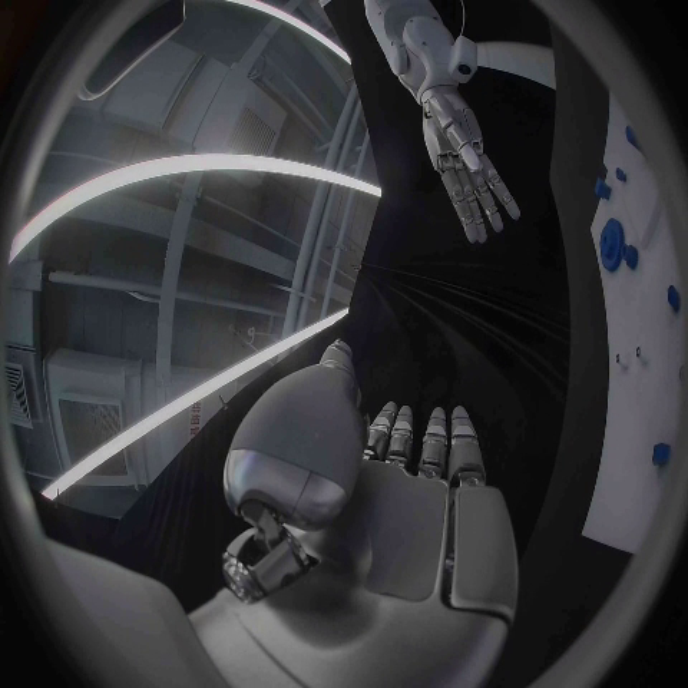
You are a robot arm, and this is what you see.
Operator: Which would the camera see as farther away: point [197, 360] or point [231, 376]?
(1) point [231, 376] (2) point [197, 360]
Robot: (2)
Operator: Estimate the camera's range to point [404, 287].
(1) 1.22 m (2) 2.62 m (3) 5.63 m (4) 0.57 m
Robot: (1)
Operator: how far behind point [197, 476], depth-wise, is point [400, 274]?
(1) 0.69 m (2) 3.19 m (3) 1.48 m (4) 6.89 m
Robot: (1)
